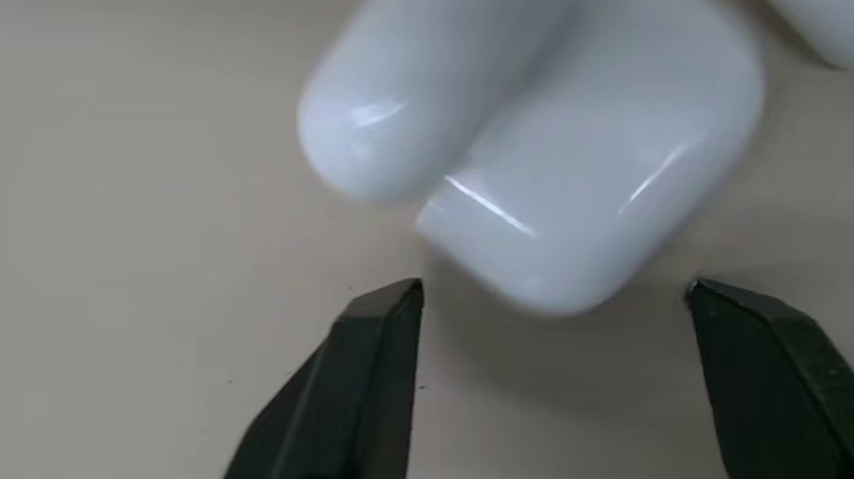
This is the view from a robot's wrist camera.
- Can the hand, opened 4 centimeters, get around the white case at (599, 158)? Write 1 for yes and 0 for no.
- 1
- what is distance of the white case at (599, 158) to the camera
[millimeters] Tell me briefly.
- The distance from the camera to the white case at (599, 158) is 76 millimeters.
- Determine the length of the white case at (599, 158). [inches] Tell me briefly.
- Along its longest axis, the white case at (599, 158) measures 1.8 inches.
